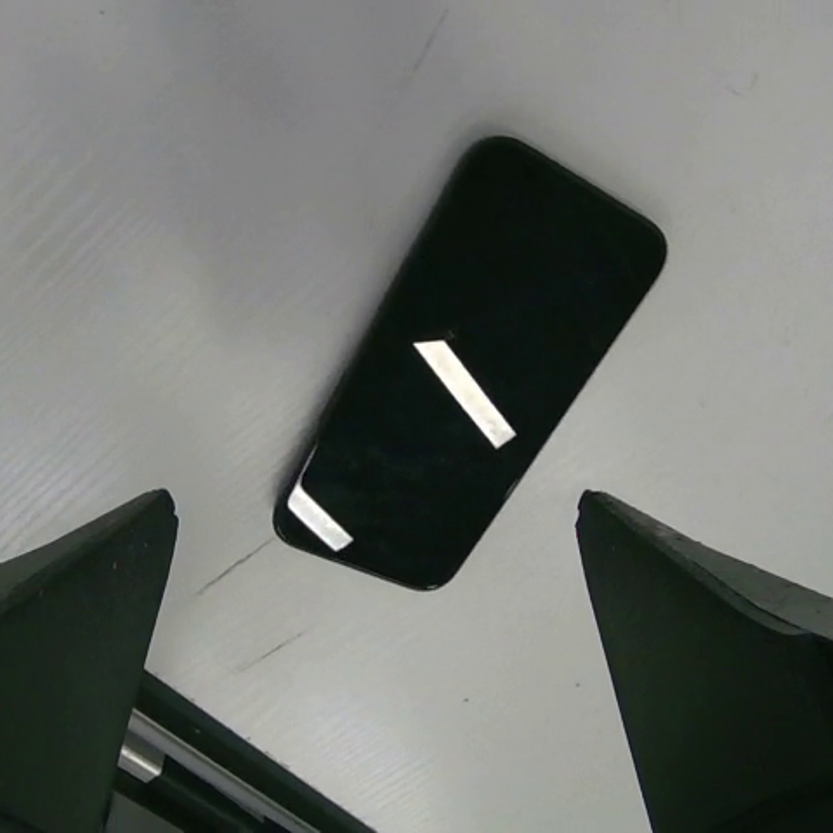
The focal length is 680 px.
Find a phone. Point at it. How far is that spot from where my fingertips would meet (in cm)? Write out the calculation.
Where the fingertips would meet: pixel (374, 505), depth ≈ 14.9 cm
Phone: pixel (526, 269), depth ≈ 20.1 cm
Forward = object depth − fingertip depth = 20.1 − 14.9 = 5.2 cm
Right of the fingertips ≈ 4.4 cm
Down from the fingertips ≈ -6.4 cm
Distance = √(forward² + right² + down²) = √(5.2² + 4.4² + (-6.4)²) = 9.3 cm
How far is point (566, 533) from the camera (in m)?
0.253
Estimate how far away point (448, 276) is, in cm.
20.0
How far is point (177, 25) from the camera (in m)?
0.171
